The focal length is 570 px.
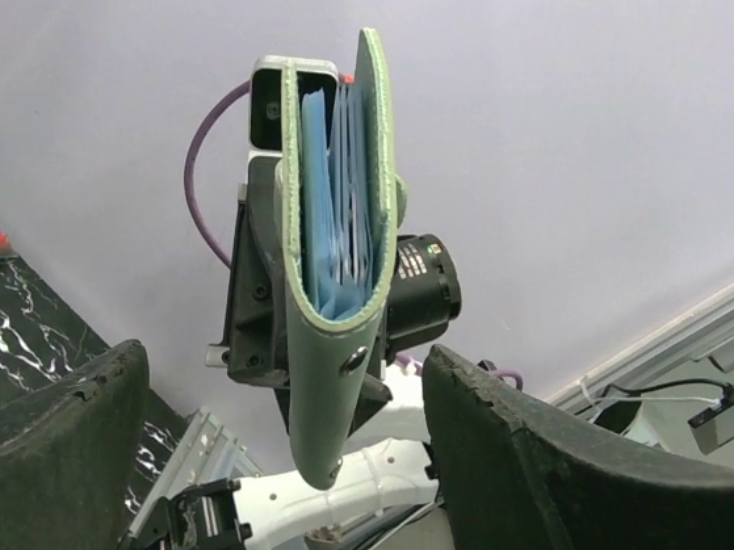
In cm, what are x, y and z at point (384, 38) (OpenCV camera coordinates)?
(1.8, -26.8, 65.6)

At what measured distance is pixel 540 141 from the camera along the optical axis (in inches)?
27.17

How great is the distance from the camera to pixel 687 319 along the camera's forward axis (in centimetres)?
73.8

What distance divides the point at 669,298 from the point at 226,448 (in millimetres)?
622

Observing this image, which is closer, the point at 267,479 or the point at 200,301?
the point at 267,479

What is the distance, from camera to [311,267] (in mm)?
101

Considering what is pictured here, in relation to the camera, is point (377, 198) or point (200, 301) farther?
point (200, 301)

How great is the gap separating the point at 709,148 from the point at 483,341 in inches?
13.19

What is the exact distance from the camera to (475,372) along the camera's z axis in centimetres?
12.2

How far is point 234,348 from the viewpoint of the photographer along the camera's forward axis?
0.23 m

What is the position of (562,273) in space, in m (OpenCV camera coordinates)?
(0.239, -0.001, 0.740)

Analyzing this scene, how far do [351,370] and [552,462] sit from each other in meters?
0.04

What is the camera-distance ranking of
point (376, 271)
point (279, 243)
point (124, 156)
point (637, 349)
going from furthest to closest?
point (637, 349)
point (124, 156)
point (279, 243)
point (376, 271)

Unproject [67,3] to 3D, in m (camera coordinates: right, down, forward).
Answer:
(-0.361, -0.330, 0.647)

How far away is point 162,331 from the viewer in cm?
77.3

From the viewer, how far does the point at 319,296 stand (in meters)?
0.10

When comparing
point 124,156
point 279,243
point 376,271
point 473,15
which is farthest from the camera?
point 124,156

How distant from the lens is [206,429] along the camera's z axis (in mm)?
803

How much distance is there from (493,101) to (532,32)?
0.08 metres

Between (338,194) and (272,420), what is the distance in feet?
2.50

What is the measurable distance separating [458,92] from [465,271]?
217 millimetres

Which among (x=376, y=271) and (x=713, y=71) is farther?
(x=713, y=71)

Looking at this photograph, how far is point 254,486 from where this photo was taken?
528 millimetres
